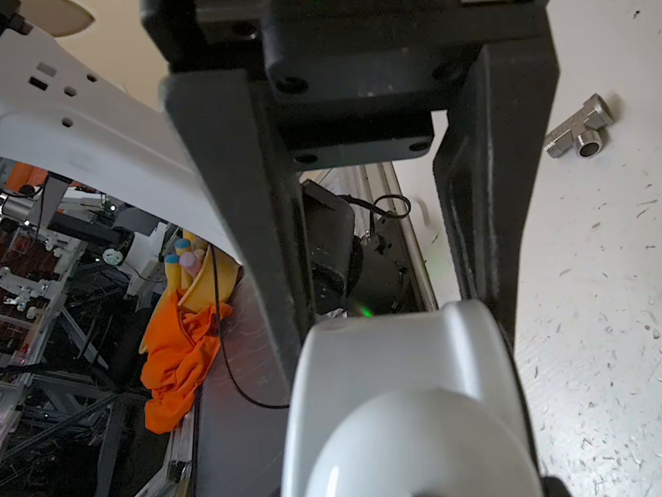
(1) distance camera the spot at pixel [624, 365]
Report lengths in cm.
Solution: around 25.2 cm
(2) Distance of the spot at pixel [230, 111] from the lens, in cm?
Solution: around 11.7 cm
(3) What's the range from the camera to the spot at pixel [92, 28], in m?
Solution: around 0.632 m
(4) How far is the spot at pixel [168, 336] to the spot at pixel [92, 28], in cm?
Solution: around 46.4 cm
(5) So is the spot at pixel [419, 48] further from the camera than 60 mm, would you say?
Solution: yes
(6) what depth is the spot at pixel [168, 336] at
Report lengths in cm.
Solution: around 86.2 cm
